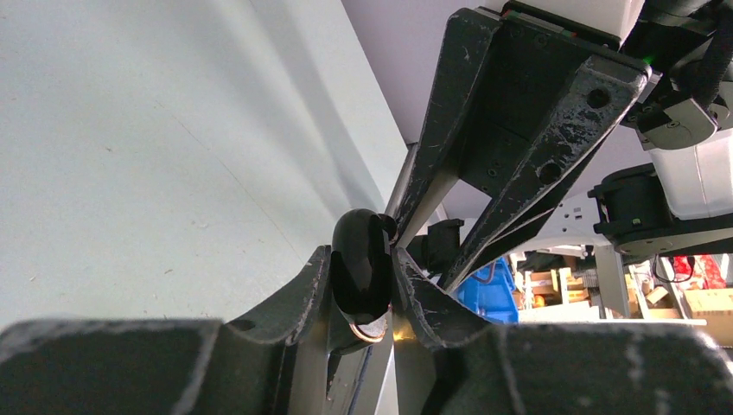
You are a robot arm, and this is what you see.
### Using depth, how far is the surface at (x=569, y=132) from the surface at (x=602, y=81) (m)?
0.021 m

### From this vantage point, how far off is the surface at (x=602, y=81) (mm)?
134 mm

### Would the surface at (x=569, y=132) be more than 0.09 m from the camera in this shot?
yes

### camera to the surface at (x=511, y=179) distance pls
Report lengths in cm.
16.3 cm

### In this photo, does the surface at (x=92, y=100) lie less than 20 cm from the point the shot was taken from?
no

